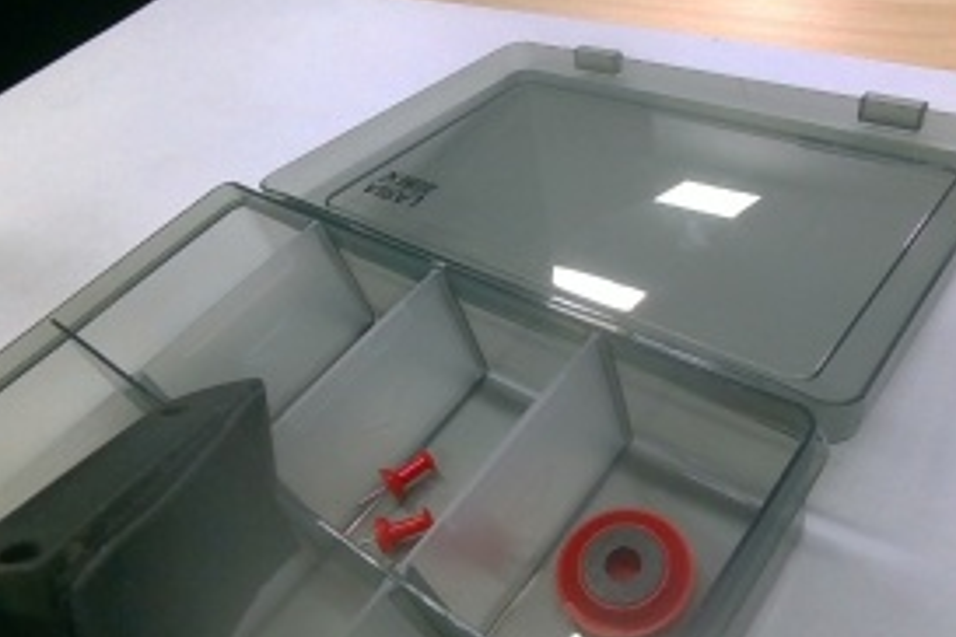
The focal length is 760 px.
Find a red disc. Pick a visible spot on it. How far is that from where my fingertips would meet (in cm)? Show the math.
Where the fingertips would meet: at (629, 399), depth ≈ 11.2 cm
Red disc: at (625, 568), depth ≈ 16.2 cm
Forward = object depth - fingertip depth = 16.2 - 11.2 = 5.0 cm
Right of the fingertips ≈ 0.3 cm
Down from the fingertips ≈ 3.9 cm
Straight-line distance = √(forward² + right² + down²) = √(5.0² + 0.3² + 3.9²) = 6.3 cm
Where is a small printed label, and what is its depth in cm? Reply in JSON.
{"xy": [404, 190], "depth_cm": 25.2}
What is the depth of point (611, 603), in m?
0.155
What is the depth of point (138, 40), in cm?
44.8
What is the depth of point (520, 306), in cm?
17.5
